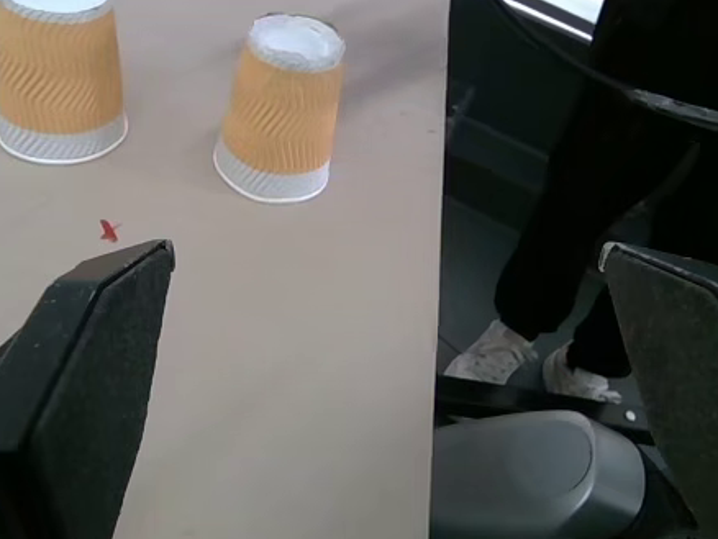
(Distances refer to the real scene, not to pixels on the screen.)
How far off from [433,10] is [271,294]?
1.216 feet

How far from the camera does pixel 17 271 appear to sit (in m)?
0.28

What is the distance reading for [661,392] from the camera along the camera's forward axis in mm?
90

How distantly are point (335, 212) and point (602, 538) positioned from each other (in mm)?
262

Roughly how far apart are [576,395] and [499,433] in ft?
2.25

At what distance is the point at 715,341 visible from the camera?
0.248 ft

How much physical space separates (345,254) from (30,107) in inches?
6.82

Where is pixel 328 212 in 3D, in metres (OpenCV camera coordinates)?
(-0.017, -0.032, 0.357)

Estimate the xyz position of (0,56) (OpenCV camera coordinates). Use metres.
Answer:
(-0.171, -0.102, 0.293)

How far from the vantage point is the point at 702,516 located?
0.08 m

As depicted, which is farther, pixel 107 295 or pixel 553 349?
pixel 553 349

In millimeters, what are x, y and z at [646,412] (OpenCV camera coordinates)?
(41, 20, 96)

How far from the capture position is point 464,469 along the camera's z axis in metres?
0.45

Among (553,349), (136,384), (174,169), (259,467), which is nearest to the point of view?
(136,384)

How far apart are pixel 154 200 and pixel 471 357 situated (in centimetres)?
91.5

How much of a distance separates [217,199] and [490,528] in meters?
0.28

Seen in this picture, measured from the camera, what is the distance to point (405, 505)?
0.26 metres

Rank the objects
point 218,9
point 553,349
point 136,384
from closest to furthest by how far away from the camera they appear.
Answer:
point 136,384 < point 218,9 < point 553,349

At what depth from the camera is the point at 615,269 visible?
0.10 m

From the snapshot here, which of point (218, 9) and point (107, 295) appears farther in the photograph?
point (218, 9)

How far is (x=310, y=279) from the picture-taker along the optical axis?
32.1 cm

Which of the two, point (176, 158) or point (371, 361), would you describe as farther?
point (176, 158)

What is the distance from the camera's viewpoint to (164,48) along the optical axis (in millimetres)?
419
